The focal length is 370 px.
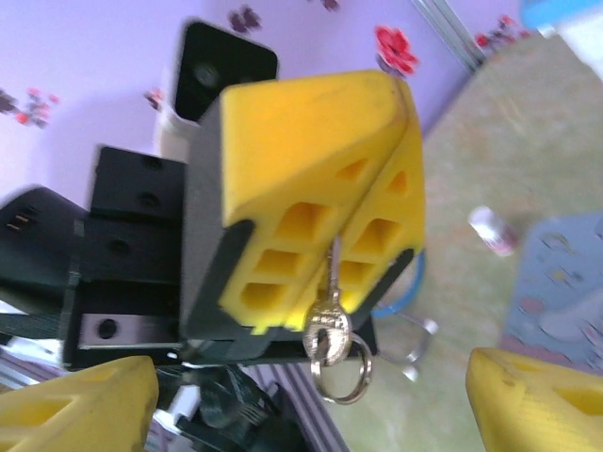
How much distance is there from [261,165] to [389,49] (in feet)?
2.602

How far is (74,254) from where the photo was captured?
0.105 meters

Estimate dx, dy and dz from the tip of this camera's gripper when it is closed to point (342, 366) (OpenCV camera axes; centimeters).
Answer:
(4.9, 14.8, 38.9)

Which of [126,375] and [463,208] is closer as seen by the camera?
[126,375]

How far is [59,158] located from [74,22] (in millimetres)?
221

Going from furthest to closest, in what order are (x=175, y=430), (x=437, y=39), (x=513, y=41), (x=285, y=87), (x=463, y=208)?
(x=437, y=39)
(x=513, y=41)
(x=463, y=208)
(x=175, y=430)
(x=285, y=87)

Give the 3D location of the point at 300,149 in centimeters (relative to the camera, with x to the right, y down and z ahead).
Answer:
(-0.1, -1.4, 6.7)

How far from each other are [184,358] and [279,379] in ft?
1.665

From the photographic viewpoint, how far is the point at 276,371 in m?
0.588

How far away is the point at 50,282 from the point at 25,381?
0.510m

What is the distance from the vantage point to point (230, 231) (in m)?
0.068

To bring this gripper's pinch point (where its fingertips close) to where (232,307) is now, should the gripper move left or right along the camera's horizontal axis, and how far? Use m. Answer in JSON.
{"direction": "left", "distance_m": 0.018}

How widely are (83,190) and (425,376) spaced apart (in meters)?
0.603

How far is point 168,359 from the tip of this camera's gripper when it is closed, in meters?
0.048

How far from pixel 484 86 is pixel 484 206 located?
0.326m

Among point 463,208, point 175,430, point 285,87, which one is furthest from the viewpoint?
point 463,208

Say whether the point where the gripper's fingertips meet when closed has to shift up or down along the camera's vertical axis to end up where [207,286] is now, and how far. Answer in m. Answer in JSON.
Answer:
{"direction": "up", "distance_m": 0.024}

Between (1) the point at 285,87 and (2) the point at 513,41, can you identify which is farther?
(2) the point at 513,41

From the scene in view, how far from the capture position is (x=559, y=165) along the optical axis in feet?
1.370

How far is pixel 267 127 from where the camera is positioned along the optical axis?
0.071 m

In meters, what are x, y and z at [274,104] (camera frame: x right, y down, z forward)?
(-0.006, -0.025, 0.073)

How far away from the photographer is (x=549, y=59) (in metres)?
0.565

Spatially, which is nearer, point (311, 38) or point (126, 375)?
point (126, 375)

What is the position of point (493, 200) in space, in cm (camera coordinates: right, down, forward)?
(24.1, -3.4, 46.4)

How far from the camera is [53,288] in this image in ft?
0.524

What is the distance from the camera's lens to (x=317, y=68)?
71.5 cm

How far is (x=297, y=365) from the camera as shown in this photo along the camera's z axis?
21.81 inches
